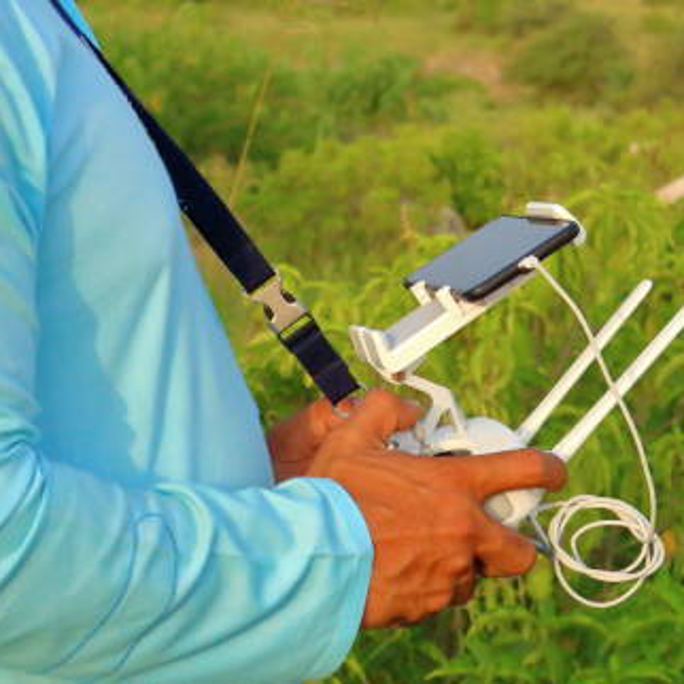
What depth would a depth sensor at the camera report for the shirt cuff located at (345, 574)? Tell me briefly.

The camera is 1.46 m from the shirt cuff located at (345, 574).

